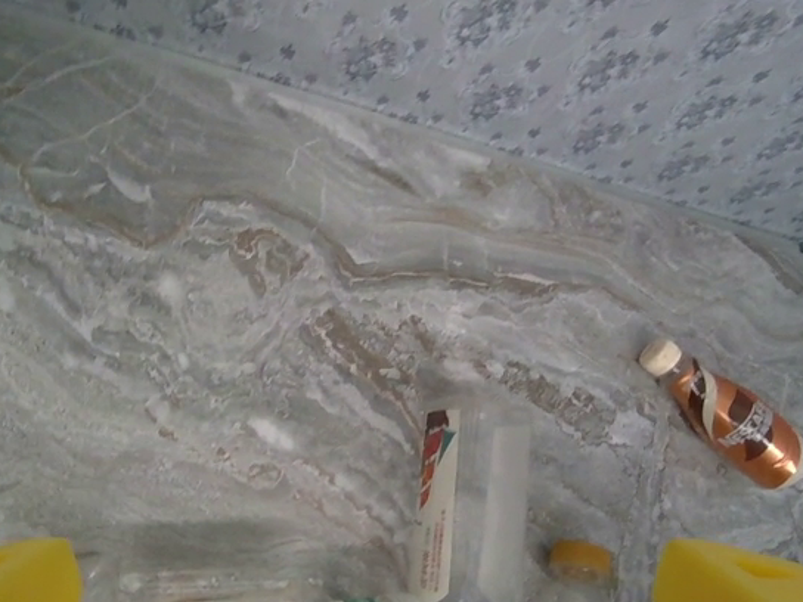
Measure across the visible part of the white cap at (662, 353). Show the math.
True size ~ 3.2 cm
Endpoints: (646, 370), (673, 343)
Apparent size = sqrt((673 - 646)**2 + (370 - 343)**2) = 38 px
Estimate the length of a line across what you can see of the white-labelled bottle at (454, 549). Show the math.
True size ~ 7.3 cm
Endpoints: (411, 547), (524, 553)
Apparent size = sqrt((524 - 411)**2 + (553 - 547)**2) = 113 px
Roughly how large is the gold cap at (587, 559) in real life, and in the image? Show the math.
True size ~ 4.2 cm
Endpoints: (549, 559), (611, 559)
Apparent size = 611 - 549 = 62 px
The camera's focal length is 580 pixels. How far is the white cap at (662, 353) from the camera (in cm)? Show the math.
Distance = focal length * true size / apparent size = 580 * 3.2 / 38 = 48.8 cm
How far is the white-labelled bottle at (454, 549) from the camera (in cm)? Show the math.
Distance = focal length * true size / apparent size = 580 * 7.3 / 113 = 37.5 cm
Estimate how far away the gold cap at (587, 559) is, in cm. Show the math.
Distance = focal length * true size / apparent size = 580 * 4.2 / 62 = 39.3 cm
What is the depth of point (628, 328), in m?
0.53
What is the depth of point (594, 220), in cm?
54.7
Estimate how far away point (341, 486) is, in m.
0.38
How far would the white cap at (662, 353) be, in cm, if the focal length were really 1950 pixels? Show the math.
Distance = focal length * true size / apparent size = 1950 * 3.2 / 38 = 164.2 cm
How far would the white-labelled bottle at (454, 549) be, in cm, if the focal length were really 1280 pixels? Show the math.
Distance = focal length * true size / apparent size = 1280 * 7.3 / 113 = 82.7 cm
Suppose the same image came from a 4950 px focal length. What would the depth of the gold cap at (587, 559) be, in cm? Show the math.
Distance = focal length * true size / apparent size = 4950 * 4.2 / 62 = 335.3 cm
